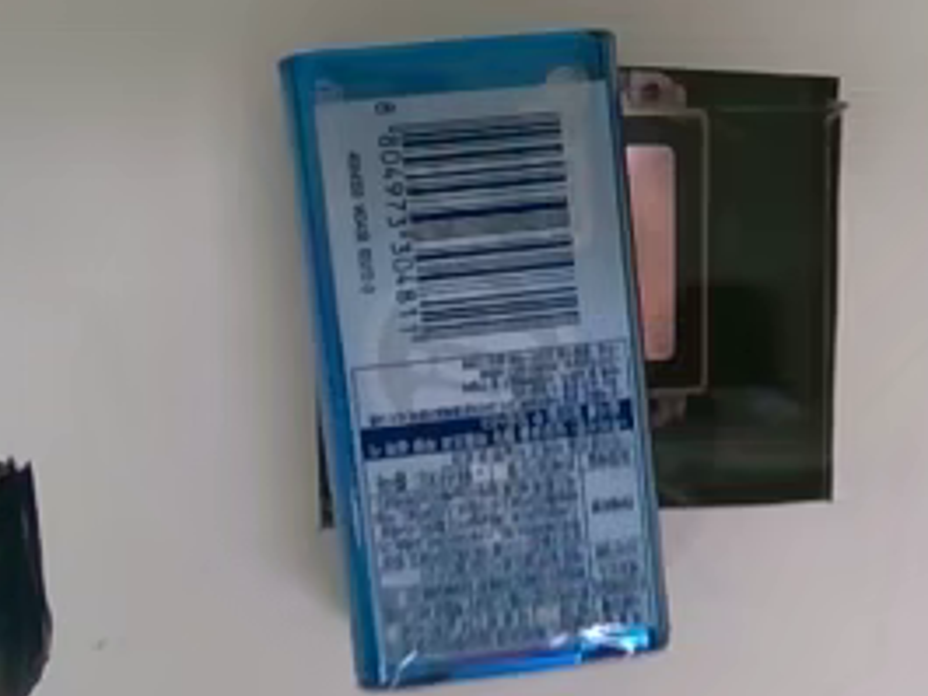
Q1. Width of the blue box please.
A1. approx. 3.8 centimeters

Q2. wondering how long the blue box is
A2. approx. 7.5 centimeters

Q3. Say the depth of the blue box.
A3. approx. 16.0 centimeters

